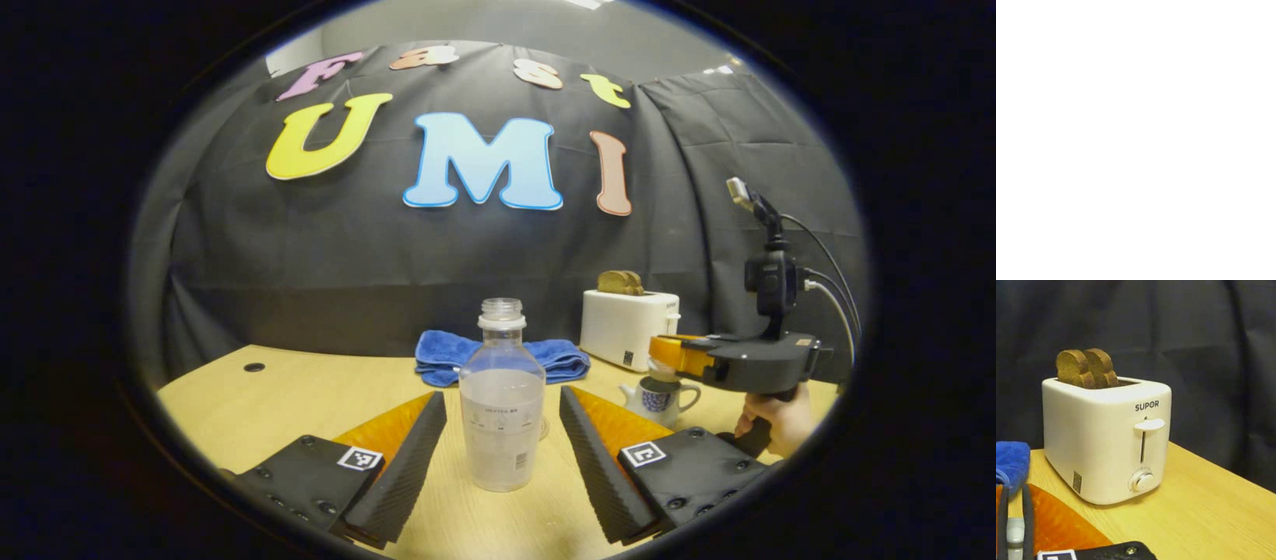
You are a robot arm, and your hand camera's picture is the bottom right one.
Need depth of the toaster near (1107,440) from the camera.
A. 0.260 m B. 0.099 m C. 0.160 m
A
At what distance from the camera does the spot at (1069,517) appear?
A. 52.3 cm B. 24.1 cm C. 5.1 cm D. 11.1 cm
D
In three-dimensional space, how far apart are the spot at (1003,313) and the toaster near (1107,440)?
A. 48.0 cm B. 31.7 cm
B
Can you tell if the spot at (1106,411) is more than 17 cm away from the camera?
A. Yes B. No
A
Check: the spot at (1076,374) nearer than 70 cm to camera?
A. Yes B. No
A
